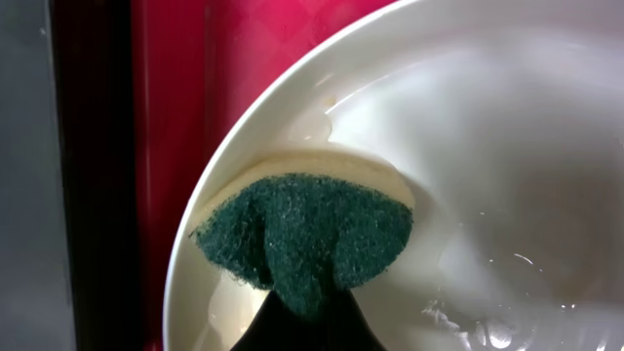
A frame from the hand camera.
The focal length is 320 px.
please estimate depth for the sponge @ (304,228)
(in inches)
Looks like 3.0 inches.
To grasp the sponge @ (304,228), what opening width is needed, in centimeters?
Approximately 5.1 centimeters.
